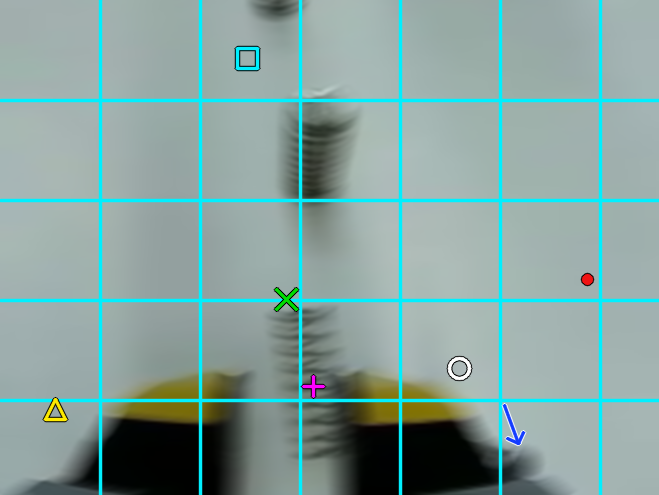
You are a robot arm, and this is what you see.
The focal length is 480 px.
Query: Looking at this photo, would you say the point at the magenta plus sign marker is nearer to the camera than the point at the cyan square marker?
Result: yes
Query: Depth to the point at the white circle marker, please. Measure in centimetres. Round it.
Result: 17 centimetres
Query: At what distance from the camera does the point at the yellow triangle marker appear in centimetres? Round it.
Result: 15 centimetres
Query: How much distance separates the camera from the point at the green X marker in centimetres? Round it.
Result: 17 centimetres
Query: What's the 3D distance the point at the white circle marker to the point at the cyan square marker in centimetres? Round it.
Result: 15 centimetres
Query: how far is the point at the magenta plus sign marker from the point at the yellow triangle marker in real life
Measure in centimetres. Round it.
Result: 9 centimetres
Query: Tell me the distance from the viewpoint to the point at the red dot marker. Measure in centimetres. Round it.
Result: 18 centimetres
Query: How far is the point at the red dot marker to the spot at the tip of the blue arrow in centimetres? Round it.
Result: 7 centimetres
